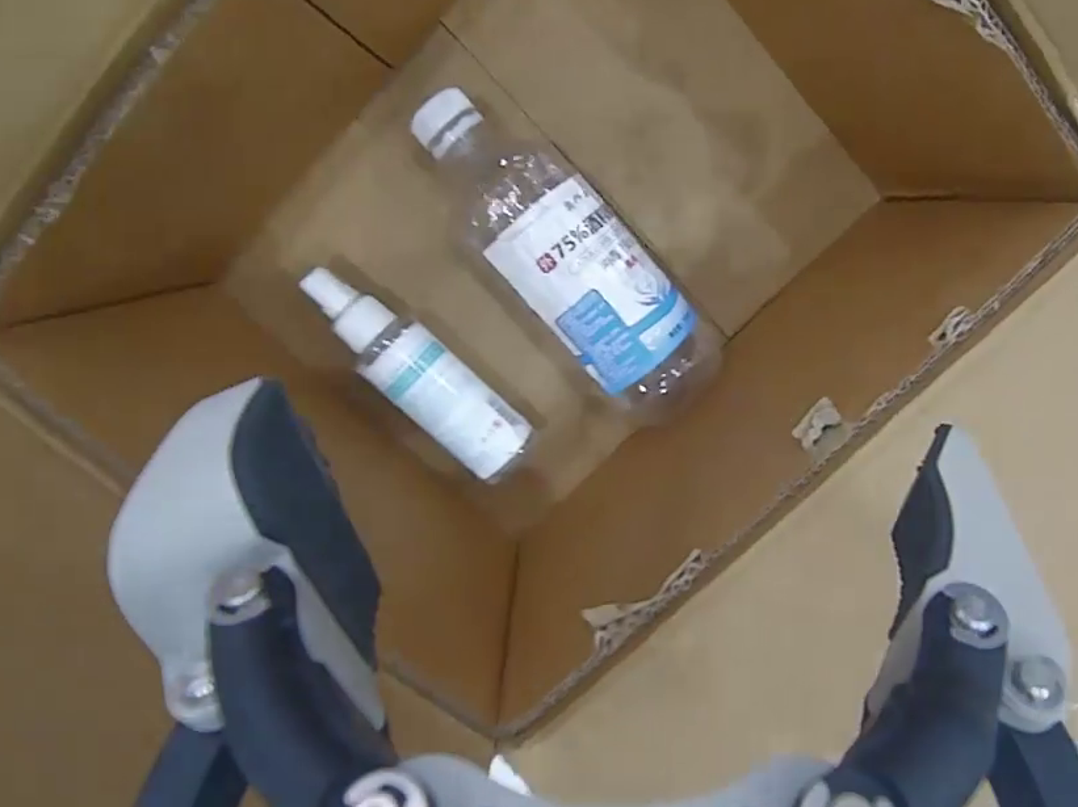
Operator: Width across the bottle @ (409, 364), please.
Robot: I'd say 3.8 centimetres.
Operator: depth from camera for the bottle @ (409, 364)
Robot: Depth: 31.1 centimetres.
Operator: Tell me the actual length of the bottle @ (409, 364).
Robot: 13.9 centimetres or so.
